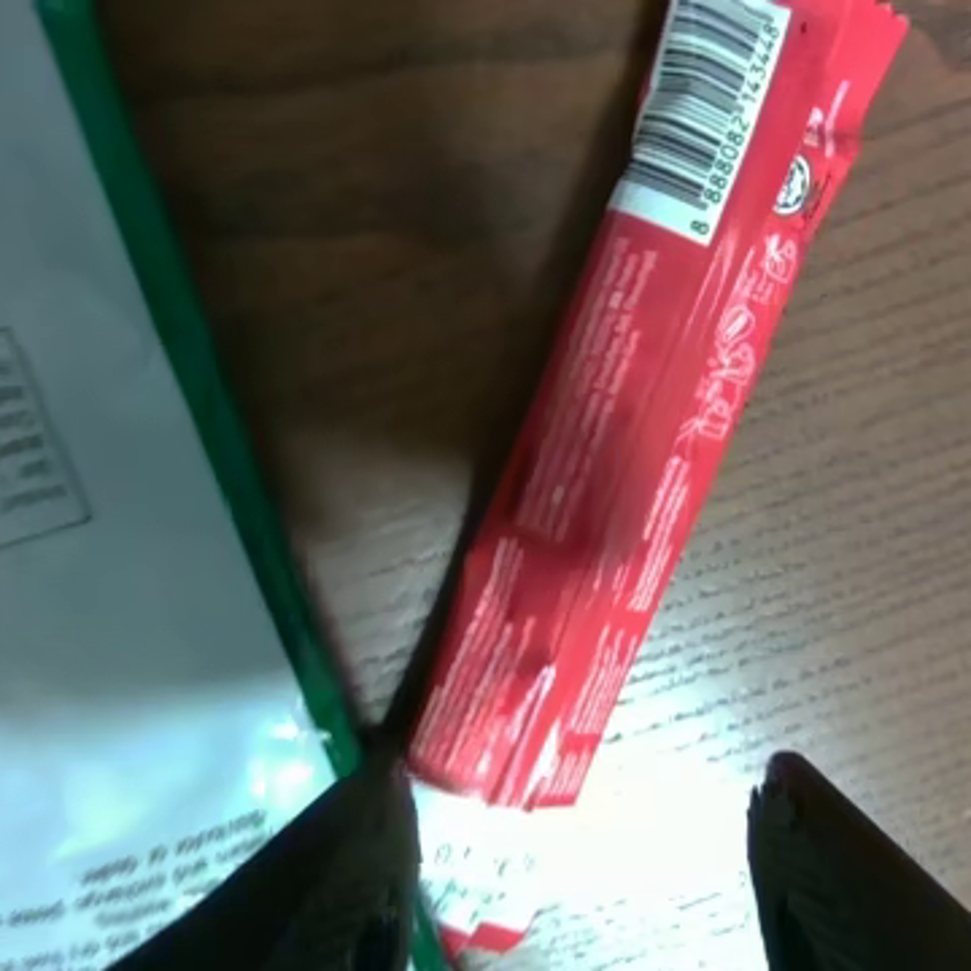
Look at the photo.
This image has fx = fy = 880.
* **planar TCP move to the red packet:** 0.7cm right, then 2.3cm up
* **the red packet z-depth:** 11.9cm
